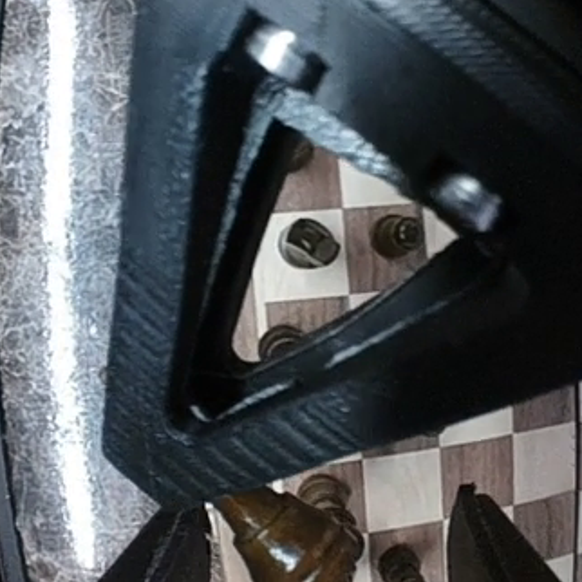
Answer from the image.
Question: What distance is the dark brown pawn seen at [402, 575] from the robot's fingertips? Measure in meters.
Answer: Distance is 0.131 m.

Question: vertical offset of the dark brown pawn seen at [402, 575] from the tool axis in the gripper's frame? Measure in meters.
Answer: Shift 0.115 m down.

